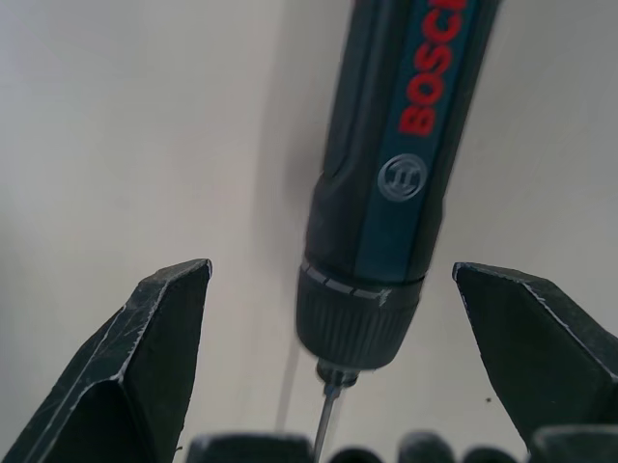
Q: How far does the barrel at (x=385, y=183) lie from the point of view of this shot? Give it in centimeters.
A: 8.8 cm
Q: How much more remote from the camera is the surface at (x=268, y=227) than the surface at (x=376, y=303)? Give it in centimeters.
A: 3.7 cm
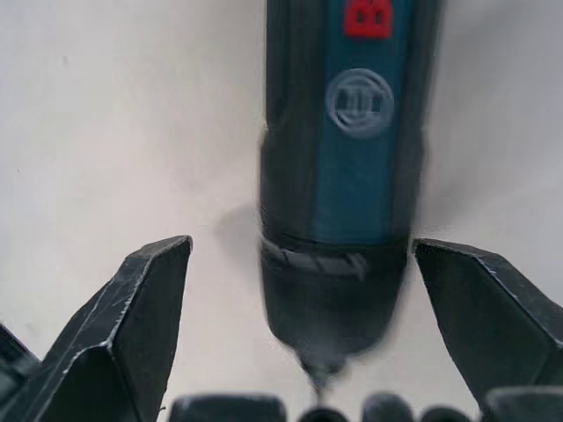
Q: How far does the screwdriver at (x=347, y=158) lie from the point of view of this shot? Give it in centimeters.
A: 7.4 cm
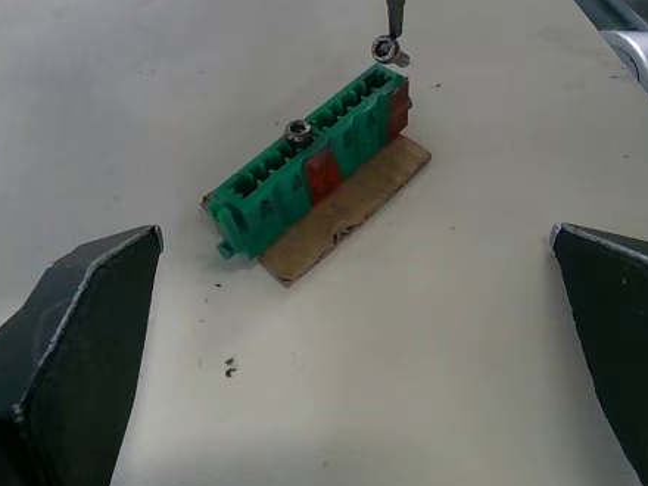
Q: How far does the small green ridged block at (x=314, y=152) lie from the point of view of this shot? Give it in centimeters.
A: 10.6 cm
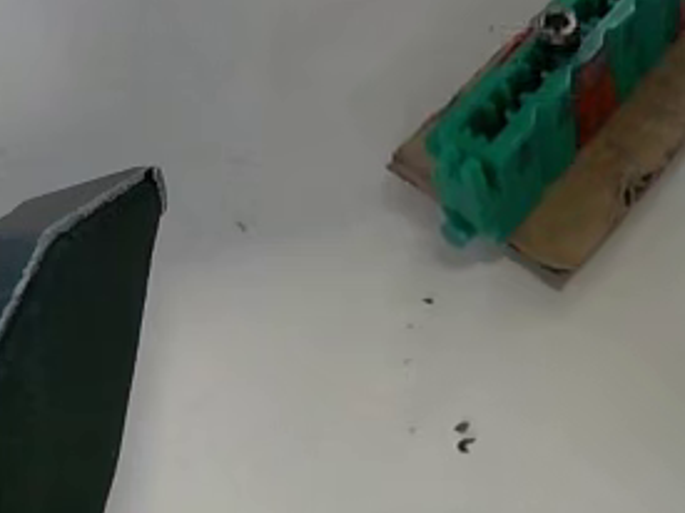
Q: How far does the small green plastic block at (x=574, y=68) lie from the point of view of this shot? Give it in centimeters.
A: 10.7 cm
